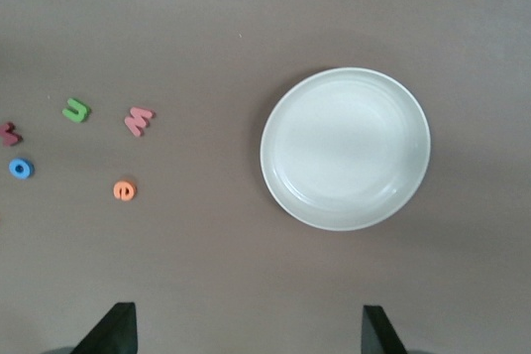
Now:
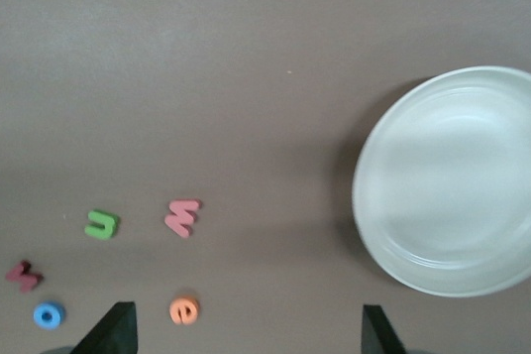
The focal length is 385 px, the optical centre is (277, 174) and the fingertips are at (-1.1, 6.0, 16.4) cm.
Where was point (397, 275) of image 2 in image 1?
[284, 204]
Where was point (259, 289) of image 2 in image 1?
[183, 189]
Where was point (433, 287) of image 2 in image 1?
[308, 219]
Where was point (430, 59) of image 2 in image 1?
[341, 55]
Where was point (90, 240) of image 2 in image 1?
[65, 120]
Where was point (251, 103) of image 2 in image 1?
[207, 50]
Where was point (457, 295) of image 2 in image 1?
[322, 227]
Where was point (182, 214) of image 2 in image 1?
[138, 118]
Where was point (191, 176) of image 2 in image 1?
[151, 92]
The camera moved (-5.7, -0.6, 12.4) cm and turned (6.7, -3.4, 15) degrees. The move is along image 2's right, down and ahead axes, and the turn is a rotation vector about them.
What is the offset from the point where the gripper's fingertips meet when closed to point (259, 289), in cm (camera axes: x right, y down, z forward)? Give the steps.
Same point in image 1: (183, 189)
Lens distortion: small
Corrected for the turn = (183, 189) rotated by (-6.7, 3.4, -15) degrees = (218, 255)
Disparity in x = 218 - 259 = -41 px
Pixels from centre = 218 - 277 = -59 px
Depth = (focal length * move right - pixels from centre * move ahead) / disparity = (385 * (-5.7) - (-59) * 12.4) / (-41) = (-2194.5 - (-731.6)) / (-41) = -1462.9 / (-41) = 35.7 cm
Right of the camera ~ -1.8 cm
Down from the camera ~ 10.7 cm
Offset = (right, down, depth) - fingertips = (-1.8, 10.7, 35.7) - (-1.1, 6.0, 16.4) = (-0.7, 4.7, 19.3) cm
Would closing now pinch that exact spot? no
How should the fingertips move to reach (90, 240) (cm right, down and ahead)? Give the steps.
Same point in image 1: (65, 120)
Lens distortion: small
Corrected for the turn = (65, 120) rotated by (-6.7, 3.4, -15) degrees = (93, 218)
Disparity in y = 218 - 240 = -22 px
Pixels from centre = 218 - 174 = 44 px
Depth = (focal length * move down - pixels from centre * move ahead) / disparity = (385 * (-0.6) - 44 * 12.4) / (-22) = (-231 - 545.6) / (-22) = -776.6 / (-22) = 35.3 cm
Right of the camera ~ -17.3 cm
Down from the camera ~ 6.1 cm
Offset = (right, down, depth) - fingertips = (-17.3, 6.1, 35.3) - (-1.1, 6.0, 16.4) = (-16.2, 0.1, 18.9) cm
Would closing now pinch that exact spot? no
